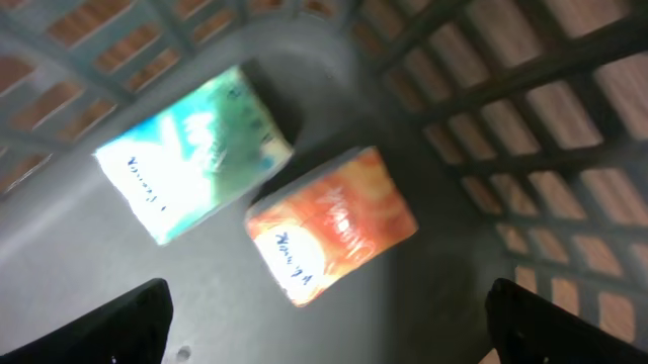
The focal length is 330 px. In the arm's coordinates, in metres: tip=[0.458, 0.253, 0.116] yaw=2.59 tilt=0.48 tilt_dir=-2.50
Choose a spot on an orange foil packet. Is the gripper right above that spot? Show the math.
Orange foil packet: pixel (336, 217)
Where the gripper would land: (299, 251)
Offset right in the picture: about 0.017 m
Offset up in the picture: about 0.016 m
Picture right, in the arm's axes = (cos(yaw), sin(yaw)) = (cos(2.59), sin(2.59)) = (-0.852, 0.524)
Picture up, in the arm's axes = (-sin(yaw), cos(yaw)) = (-0.524, -0.852)
Move = offset right * picture right + offset up * picture up = 0.017 * (-0.852, 0.524) + 0.016 * (-0.524, -0.852) = (-0.023, -0.005) m
Target = tip + move = (0.458, 0.253) + (-0.023, -0.005) = (0.435, 0.248) m
Length of the move = sqrt((-0.023)^2 + (-0.005)^2) = 0.024 m
Lined up (within 0.02 m)? 0.024 >= 0.02, so no
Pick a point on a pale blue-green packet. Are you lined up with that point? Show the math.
Pale blue-green packet: pixel (185, 162)
Where the gripper would land: (299, 251)
Offset right in the picture: about -0.051 m
Offset up in the picture: about 0.041 m
Picture right, in the arm's axes = (cos(yaw), sin(yaw)) = (cos(2.59), sin(2.59)) = (-0.852, 0.524)
Picture up, in the arm's axes = (-sin(yaw), cos(yaw)) = (-0.524, -0.852)
Move = offset right * picture right + offset up * picture up = -0.051 * (-0.852, 0.524) + 0.041 * (-0.524, -0.852) = (0.022, -0.062) m
Target = tip + move = (0.458, 0.253) + (0.022, -0.062) = (0.480, 0.191) m
Length of the move = sqrt(0.022^2 + (-0.062)^2) = 0.066 m
Lined up (within 0.02 m)? 0.066 >= 0.02, so no
